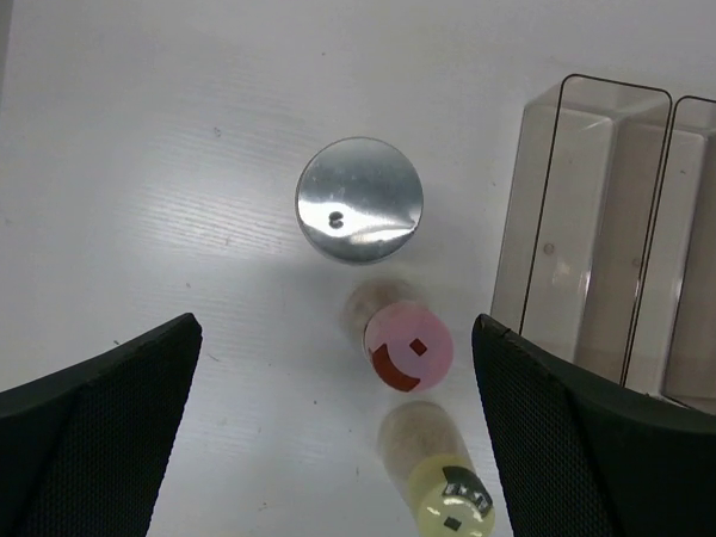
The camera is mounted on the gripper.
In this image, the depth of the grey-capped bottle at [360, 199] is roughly 21.1 cm.
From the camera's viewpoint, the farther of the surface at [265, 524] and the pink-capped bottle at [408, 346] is the surface at [265, 524].
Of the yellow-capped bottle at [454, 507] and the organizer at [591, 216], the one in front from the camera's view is the yellow-capped bottle.
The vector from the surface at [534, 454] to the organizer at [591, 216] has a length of 32.9 cm.
